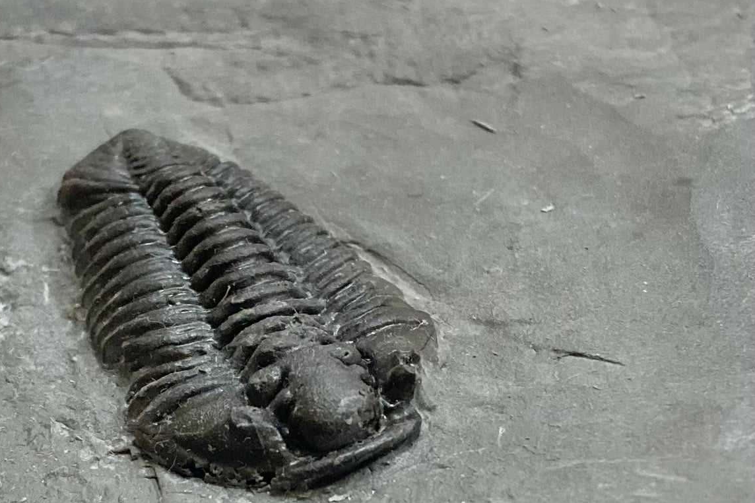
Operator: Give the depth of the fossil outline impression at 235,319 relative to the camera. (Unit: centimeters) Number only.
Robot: 10.8
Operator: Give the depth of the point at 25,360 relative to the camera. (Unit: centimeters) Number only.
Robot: 11.4
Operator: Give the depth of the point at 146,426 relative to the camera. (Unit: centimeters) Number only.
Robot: 10.7
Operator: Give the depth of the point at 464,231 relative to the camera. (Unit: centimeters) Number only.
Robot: 12.0
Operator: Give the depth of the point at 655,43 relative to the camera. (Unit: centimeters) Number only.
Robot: 13.6
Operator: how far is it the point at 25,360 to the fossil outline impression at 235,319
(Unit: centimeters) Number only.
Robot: 1.8
